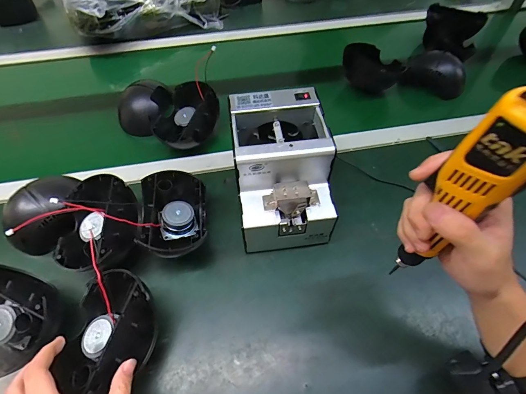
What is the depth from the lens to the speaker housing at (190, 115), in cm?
54.9
